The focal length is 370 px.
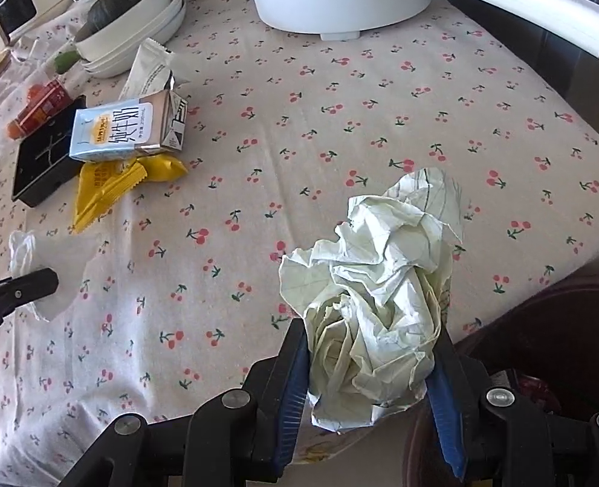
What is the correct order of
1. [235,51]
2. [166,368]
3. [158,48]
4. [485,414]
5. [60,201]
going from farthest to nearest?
[235,51] → [60,201] → [158,48] → [166,368] → [485,414]

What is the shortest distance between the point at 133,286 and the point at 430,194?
9.03 inches

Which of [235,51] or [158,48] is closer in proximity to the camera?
[158,48]

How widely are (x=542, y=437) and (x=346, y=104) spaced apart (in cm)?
28.9

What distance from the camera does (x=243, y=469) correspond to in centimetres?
6.7

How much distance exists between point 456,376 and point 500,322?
149 millimetres

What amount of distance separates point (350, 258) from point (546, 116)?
254mm

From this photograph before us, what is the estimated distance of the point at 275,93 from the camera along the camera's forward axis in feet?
1.071

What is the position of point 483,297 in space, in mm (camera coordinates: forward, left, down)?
(191, -104, 32)

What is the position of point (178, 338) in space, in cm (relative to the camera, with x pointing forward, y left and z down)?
(22.5, 7.9, 6.0)

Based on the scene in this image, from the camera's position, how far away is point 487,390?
0.074 m

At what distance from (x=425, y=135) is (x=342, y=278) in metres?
0.194

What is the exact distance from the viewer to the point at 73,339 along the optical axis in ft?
0.860

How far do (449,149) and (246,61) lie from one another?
0.795 feet

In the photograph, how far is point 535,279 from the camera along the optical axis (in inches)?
7.38

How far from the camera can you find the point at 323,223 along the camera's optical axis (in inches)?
9.51

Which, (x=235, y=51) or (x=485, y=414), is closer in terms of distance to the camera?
(x=485, y=414)

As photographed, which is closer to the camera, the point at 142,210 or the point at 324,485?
the point at 142,210

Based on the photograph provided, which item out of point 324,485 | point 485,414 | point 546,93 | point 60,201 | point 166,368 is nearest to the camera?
point 485,414

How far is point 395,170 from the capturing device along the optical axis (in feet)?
0.824

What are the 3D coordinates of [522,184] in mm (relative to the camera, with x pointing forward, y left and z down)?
(221, -152, -41)

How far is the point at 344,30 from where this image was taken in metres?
0.338

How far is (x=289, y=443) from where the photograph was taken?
0.257 feet
